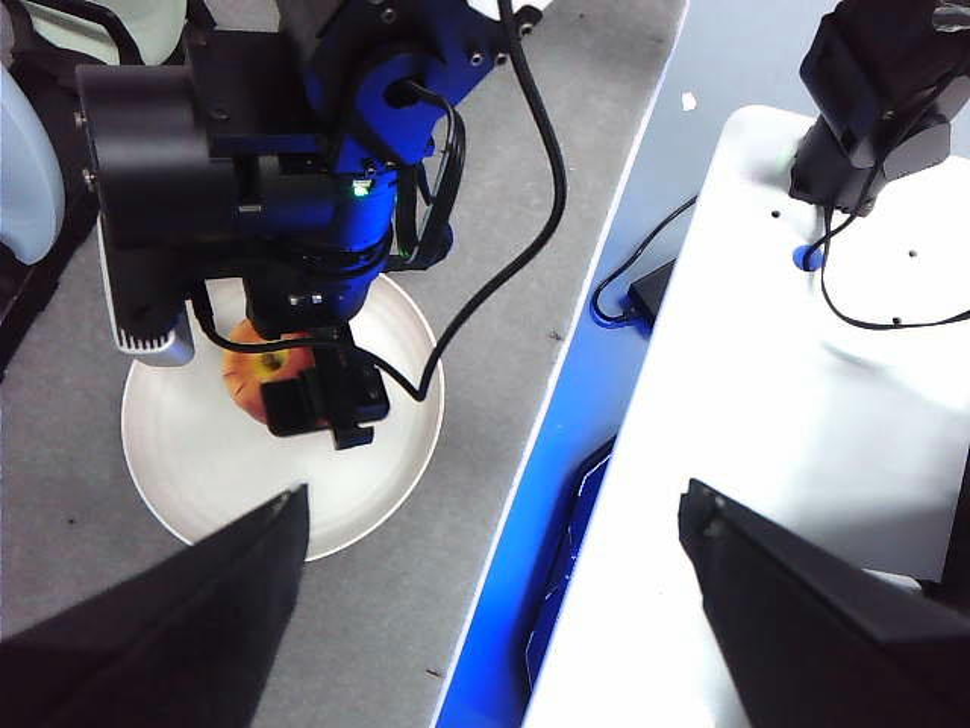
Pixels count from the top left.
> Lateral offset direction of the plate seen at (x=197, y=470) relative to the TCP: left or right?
left
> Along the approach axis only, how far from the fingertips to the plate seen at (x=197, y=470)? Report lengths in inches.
10.5
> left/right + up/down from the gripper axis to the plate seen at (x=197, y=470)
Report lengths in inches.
left: 7.3; down: 5.6
